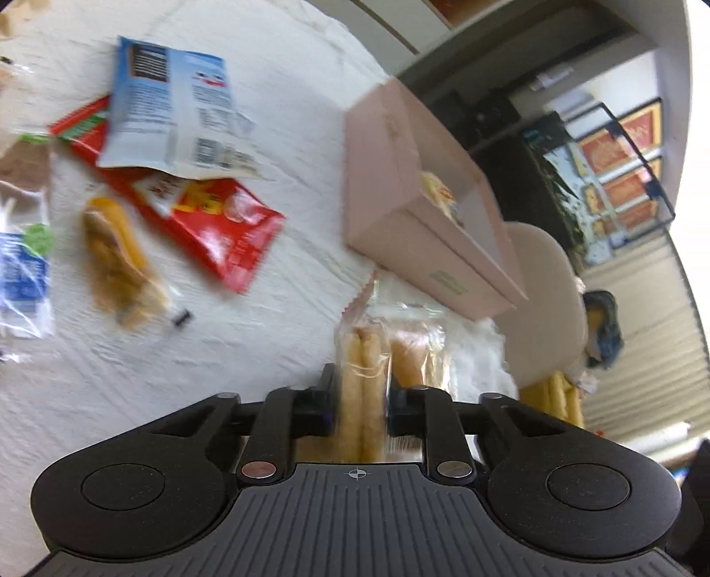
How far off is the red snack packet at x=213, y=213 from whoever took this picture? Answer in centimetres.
In camera coordinates, the red snack packet at x=213, y=213 has a depth of 16 centimetres.

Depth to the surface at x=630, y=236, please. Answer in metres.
Seen from the camera, the surface at x=630, y=236 lies at a depth of 1.64 metres.

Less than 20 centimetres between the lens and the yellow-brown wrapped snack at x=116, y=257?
Yes.

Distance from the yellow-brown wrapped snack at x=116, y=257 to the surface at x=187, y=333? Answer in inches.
The distance from the surface at x=187, y=333 to the yellow-brown wrapped snack at x=116, y=257 is 2 inches.

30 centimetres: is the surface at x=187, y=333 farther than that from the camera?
No.

